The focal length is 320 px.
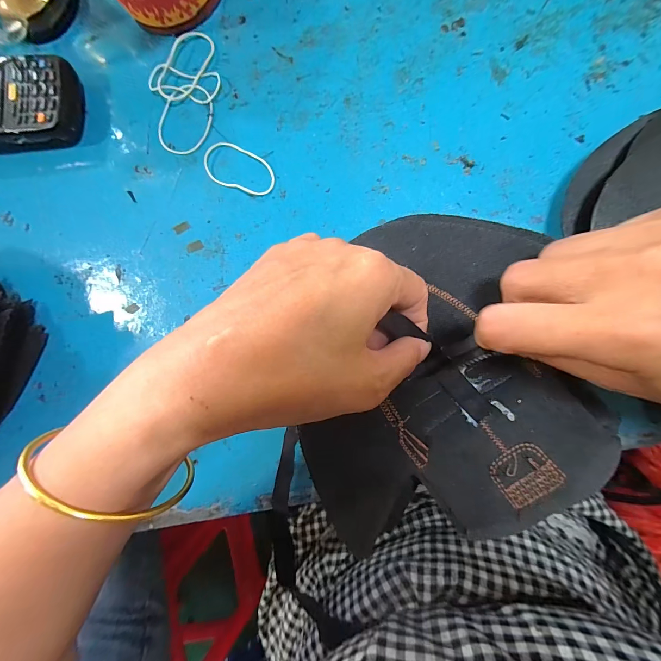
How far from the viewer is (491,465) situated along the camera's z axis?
0.561 ft

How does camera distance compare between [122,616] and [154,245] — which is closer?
[154,245]

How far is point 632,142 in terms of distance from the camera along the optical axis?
8.34 inches

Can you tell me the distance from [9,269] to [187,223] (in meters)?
0.18

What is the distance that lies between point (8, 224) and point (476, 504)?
1.459 ft

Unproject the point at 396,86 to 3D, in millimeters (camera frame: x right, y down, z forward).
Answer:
(53, -197, 262)

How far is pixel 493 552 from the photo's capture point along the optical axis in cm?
25.2

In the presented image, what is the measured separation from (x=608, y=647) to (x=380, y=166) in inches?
12.61

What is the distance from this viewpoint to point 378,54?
26.5 centimetres

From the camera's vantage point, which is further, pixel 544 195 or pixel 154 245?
pixel 154 245

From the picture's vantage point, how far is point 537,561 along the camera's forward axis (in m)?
0.24

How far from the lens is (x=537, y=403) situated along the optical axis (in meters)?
0.17

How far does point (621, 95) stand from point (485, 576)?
1.192ft

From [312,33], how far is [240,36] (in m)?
0.06

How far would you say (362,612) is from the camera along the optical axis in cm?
24.6

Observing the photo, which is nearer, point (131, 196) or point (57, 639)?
point (57, 639)

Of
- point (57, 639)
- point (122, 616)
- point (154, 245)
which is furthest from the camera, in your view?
point (122, 616)

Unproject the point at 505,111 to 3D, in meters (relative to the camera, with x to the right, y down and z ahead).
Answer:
(0.135, -0.169, 0.250)

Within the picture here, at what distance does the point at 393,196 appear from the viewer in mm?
259

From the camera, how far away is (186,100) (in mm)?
285

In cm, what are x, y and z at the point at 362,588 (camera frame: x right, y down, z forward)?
(2.6, 20.6, 25.9)

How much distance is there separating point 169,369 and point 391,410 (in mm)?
121

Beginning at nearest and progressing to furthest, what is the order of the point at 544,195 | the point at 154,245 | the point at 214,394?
the point at 214,394
the point at 544,195
the point at 154,245
